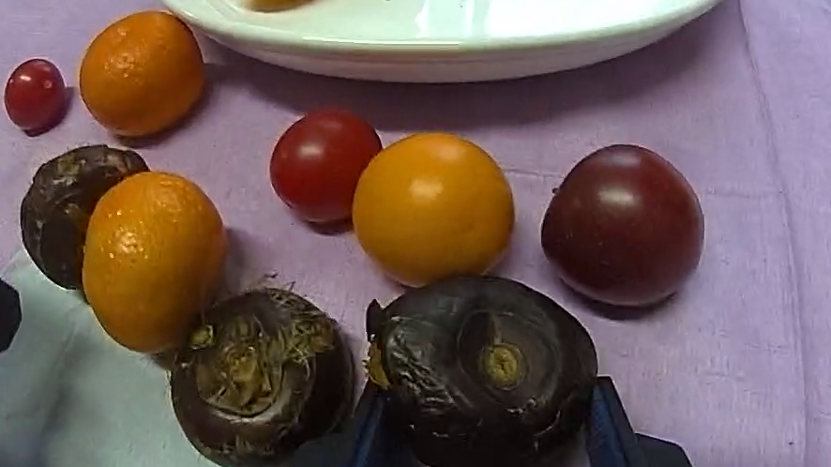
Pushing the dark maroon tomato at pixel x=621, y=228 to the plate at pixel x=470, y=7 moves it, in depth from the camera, farther
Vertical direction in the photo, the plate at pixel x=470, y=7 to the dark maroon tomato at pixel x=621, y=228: down.
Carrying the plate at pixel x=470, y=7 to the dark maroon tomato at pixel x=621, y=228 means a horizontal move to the right in the frame.
